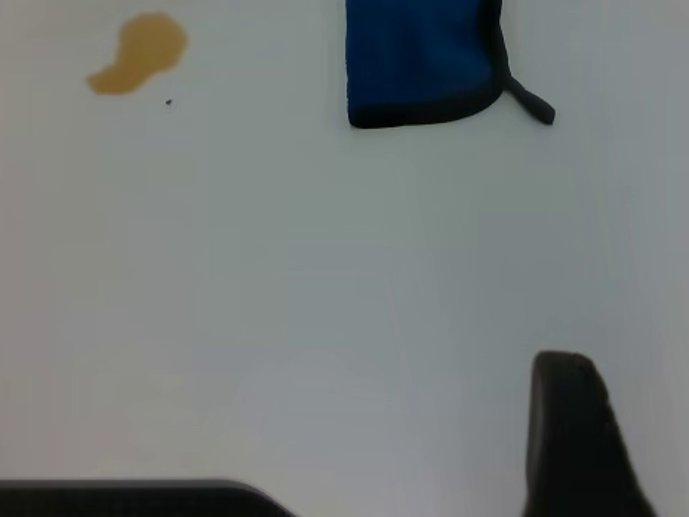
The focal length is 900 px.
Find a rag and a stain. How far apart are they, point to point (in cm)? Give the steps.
Rag: pixel (420, 46), depth ≈ 59.5 cm
Stain: pixel (142, 52), depth ≈ 61.9 cm
Gap across the image ≈ 18.9 cm
Depth gap = 61.9 - 59.5 = 2.4 cm
Total distance = √(gap across the image² + depth gap²) = √(18.9² + 2.4²) = 19.1 cm
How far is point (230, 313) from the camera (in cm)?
51.5
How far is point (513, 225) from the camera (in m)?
0.532
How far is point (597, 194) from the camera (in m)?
0.540
